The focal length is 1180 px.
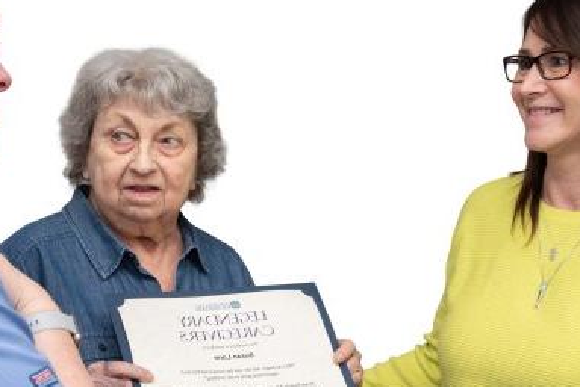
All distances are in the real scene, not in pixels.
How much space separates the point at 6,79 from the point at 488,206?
1377 millimetres

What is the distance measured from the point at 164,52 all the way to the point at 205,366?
85cm

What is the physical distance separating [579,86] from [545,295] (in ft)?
1.61

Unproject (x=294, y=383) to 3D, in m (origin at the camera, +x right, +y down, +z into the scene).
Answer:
(0.01, 0.46, 2.88)

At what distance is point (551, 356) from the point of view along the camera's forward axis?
2679 mm

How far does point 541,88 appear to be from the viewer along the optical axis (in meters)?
2.79

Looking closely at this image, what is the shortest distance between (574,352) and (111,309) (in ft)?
3.56

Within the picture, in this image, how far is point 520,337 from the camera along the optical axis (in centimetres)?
274

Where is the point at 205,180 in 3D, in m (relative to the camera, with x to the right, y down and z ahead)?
(-0.23, -0.03, 3.21)

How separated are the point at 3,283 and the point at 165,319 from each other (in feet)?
2.48

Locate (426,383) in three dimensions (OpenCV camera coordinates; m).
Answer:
(0.37, 0.52, 3.20)

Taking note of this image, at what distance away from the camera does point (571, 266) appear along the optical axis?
2.78m

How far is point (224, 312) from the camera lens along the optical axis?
2934 millimetres

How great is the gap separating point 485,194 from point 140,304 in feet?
3.16

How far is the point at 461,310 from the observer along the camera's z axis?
9.60 feet

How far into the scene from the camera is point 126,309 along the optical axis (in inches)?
112

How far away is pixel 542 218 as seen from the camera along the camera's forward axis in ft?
9.57

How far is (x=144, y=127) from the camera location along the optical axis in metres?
2.97
